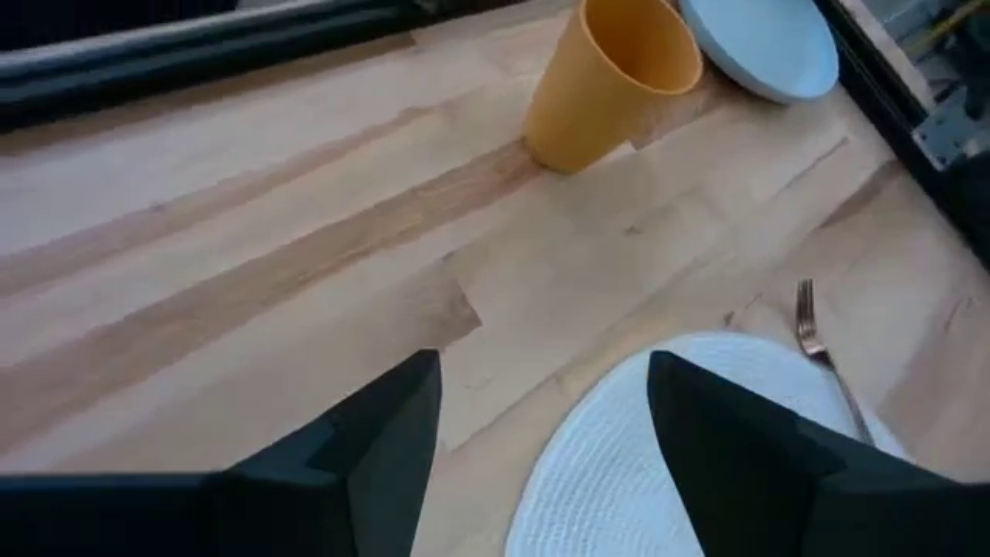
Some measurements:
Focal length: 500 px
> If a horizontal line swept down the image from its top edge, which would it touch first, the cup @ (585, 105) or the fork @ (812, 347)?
The cup
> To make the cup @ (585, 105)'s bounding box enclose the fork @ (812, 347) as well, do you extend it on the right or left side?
Right
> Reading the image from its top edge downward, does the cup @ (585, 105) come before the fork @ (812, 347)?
Yes
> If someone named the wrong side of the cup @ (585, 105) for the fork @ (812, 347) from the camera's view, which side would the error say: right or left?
Left
